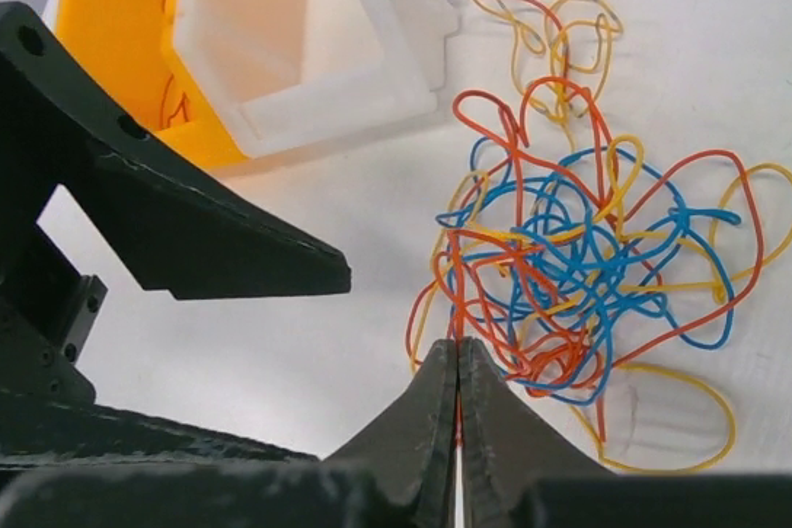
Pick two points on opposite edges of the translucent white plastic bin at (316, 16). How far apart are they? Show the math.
Actual span ≈ 13.2 cm
Edge pixels: (173, 39), (444, 39)
Span in pixels = 444 - 173 = 271 px
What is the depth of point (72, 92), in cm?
17.8
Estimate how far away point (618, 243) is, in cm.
25.7
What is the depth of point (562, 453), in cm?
8.1
